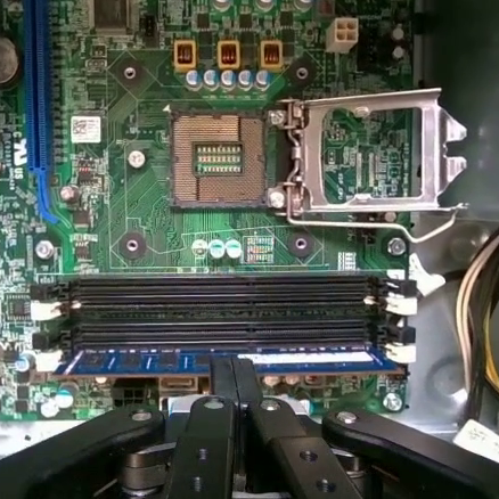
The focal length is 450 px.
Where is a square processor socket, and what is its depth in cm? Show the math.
Pixel: (218, 148)
Endpoints: (218, 114), (218, 207)
Size in pixels = 207 − 114 = 93 px
Real size ≈ 4.1 cm
Depth = focal length × real size / size in pixels = 450 × 4.1 / 93 = 19.8 cm
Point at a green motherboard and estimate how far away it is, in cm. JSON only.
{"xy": [178, 51], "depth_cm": 19.2}
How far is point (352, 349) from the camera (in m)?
0.19
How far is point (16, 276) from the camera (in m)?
0.20
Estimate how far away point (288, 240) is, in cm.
20.1
